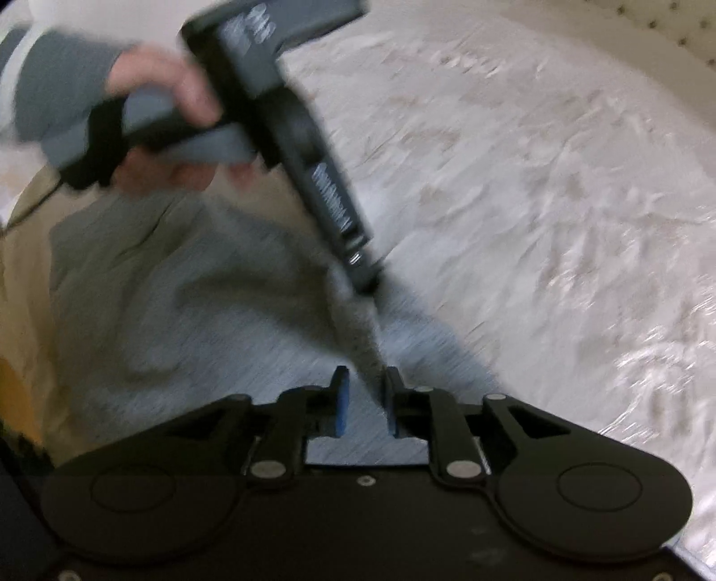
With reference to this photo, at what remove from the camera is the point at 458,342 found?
0.636 feet

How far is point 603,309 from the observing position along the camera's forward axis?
0.640ft

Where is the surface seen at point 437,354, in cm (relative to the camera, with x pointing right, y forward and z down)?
(4.2, 19.1, 3.0)

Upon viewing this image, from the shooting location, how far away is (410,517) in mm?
47

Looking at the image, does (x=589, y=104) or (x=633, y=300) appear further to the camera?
(x=589, y=104)

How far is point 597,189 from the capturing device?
0.255m

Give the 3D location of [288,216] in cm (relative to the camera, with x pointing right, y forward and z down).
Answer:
(-6.1, 25.4, -6.7)

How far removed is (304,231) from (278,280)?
46 millimetres

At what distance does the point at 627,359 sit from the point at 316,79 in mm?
495

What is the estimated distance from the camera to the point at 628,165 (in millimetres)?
272

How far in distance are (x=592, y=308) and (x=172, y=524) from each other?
0.249 m

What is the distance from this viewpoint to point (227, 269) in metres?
0.228

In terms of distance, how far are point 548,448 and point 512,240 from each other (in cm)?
20.2

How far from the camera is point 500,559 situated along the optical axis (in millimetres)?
37

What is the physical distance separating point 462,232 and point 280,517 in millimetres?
229

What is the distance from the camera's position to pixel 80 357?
0.175 metres

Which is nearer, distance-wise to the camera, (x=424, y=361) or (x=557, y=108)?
(x=424, y=361)

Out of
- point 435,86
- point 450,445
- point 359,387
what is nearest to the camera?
point 450,445

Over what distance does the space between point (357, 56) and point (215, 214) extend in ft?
1.314

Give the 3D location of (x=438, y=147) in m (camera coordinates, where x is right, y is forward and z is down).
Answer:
(0.070, 0.293, -0.148)

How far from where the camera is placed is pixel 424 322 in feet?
0.660

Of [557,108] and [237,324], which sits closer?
[237,324]

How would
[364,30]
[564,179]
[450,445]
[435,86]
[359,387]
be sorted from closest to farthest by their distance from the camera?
[450,445], [359,387], [564,179], [435,86], [364,30]
